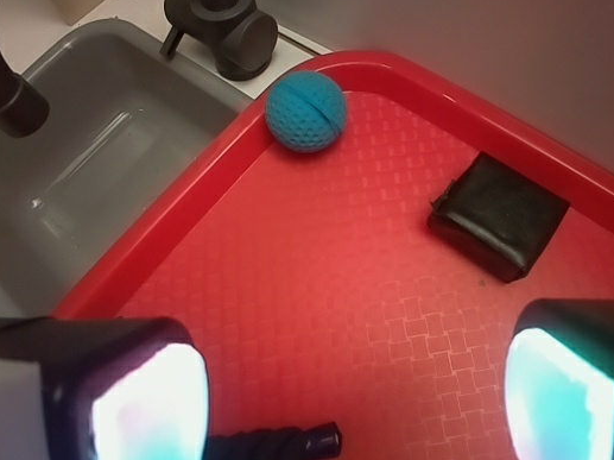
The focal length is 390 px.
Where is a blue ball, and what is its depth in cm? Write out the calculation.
Location: (305, 111)
Edge pixels: (306, 70), (306, 152)
Apparent size = 152 - 70 = 82 px
Physical size ≈ 4.0 cm
Depth = focal length × physical size / apparent size = 390 × 4.0 / 82 = 19.0 cm
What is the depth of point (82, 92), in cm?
27.4
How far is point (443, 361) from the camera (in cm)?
16.8
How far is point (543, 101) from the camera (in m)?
0.180
